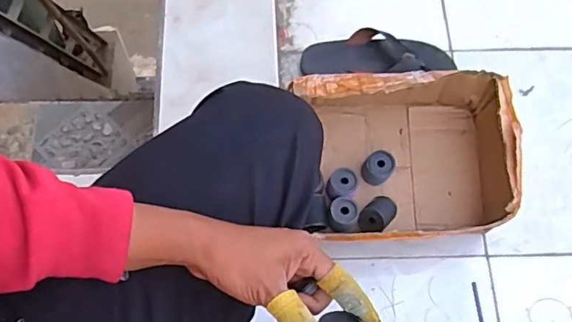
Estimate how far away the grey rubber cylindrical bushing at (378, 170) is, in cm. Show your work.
Endpoints: (378, 150), (378, 186)
Physical size ≈ 5.7 cm
Apparent size = 186 - 150 = 36 px
Focal length ≈ 530 px
Distance from the camera = focal length × physical size / apparent size = 530 × 5.7 / 36 = 83.9 cm
